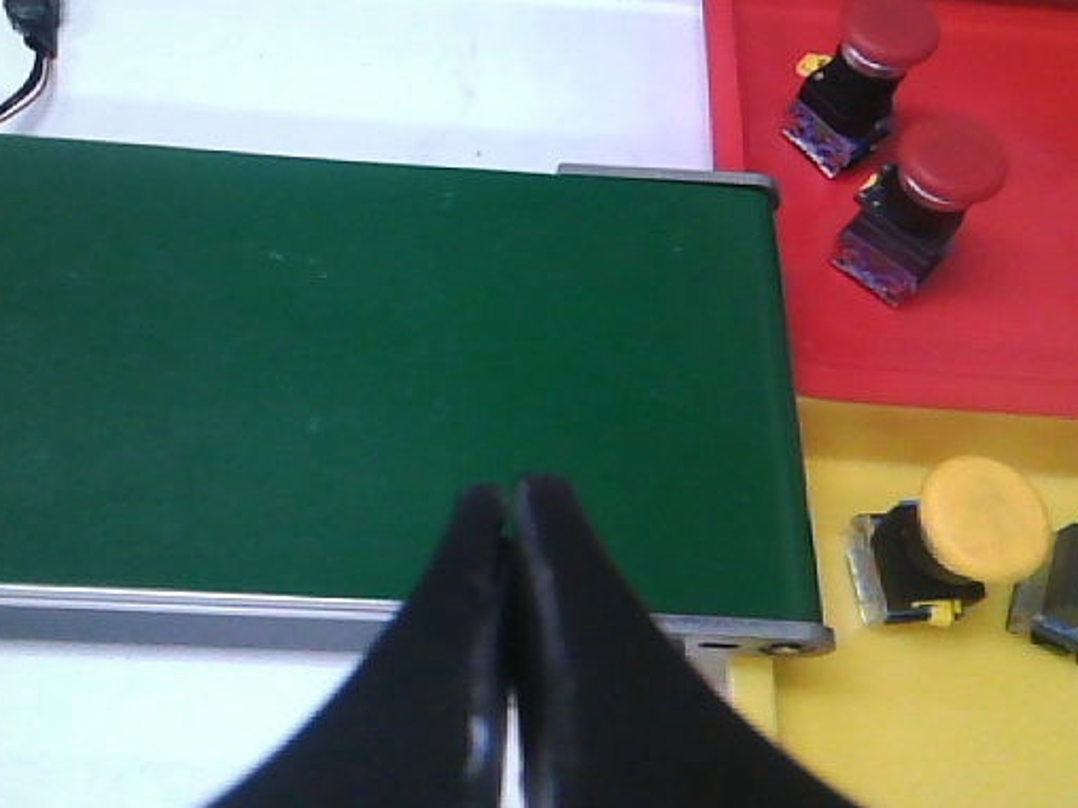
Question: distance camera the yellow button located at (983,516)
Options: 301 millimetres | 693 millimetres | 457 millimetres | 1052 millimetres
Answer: 301 millimetres

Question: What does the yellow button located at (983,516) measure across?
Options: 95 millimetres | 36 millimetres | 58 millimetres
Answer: 36 millimetres

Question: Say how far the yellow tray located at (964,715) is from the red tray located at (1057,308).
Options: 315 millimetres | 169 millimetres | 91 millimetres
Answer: 169 millimetres

